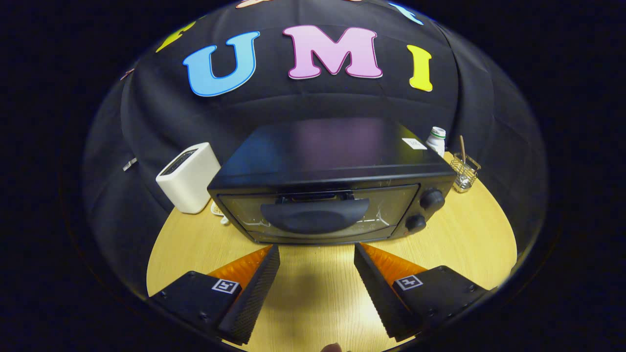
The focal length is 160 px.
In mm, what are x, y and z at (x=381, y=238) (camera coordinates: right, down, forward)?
(110, 111, 244)

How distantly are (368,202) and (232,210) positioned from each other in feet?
0.547

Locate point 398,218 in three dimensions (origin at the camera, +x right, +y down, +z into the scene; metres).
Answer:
(0.112, 0.057, 0.196)

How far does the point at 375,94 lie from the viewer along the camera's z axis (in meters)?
0.555

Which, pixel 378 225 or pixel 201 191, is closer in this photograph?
pixel 378 225

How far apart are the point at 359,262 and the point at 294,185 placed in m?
0.102

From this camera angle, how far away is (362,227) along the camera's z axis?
210 mm

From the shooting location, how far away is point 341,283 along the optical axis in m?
0.210

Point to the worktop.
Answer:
(469, 234)

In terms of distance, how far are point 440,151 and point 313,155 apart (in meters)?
0.346

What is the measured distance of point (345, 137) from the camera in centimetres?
22.4

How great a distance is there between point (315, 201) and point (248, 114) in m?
0.605

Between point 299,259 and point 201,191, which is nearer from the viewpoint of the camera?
point 299,259

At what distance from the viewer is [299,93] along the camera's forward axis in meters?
0.537

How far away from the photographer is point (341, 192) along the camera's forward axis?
0.509 feet

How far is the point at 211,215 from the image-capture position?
0.349 m

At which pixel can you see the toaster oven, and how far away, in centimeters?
(333,190), 15.4 centimeters

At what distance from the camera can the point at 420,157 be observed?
16.7cm

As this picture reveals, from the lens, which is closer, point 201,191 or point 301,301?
point 301,301
